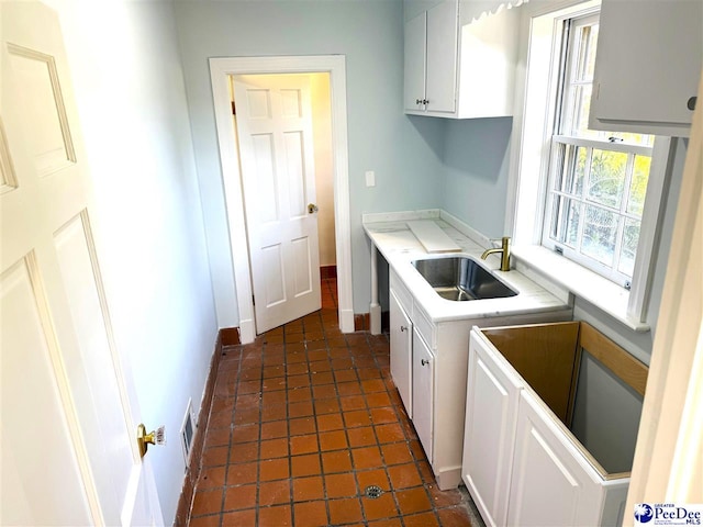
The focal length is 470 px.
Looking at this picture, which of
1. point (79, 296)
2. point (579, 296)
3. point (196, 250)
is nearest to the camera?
point (79, 296)

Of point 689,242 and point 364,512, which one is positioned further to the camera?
point 364,512

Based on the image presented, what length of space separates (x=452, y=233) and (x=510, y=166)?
2.66 feet

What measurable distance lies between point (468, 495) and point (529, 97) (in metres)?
1.87

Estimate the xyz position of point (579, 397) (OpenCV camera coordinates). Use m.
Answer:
(0.95, 0.56, 1.95)

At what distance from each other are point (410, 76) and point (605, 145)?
1.53 m

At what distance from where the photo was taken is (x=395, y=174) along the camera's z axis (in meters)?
3.42

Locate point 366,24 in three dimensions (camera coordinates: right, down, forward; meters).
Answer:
(0.10, -1.59, 3.11)

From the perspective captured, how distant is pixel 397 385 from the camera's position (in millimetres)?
2895

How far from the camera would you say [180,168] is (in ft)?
9.02

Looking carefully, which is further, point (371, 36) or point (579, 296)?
point (371, 36)

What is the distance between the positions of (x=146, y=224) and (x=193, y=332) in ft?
3.06

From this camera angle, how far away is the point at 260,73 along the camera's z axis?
10.1 ft

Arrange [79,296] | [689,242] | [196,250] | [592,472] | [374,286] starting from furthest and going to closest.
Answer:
1. [374,286]
2. [196,250]
3. [592,472]
4. [79,296]
5. [689,242]

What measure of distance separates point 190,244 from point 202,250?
345 millimetres

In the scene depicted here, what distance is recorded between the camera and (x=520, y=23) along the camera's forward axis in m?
2.17

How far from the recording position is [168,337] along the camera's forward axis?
2.16 m

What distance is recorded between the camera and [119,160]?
1.71m

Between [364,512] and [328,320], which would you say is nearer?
[364,512]

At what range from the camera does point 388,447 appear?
2488 mm

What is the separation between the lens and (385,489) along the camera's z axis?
7.30 feet

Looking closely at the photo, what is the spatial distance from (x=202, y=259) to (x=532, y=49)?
2331 mm

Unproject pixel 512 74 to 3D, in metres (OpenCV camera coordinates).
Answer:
(0.77, -0.90, 2.23)
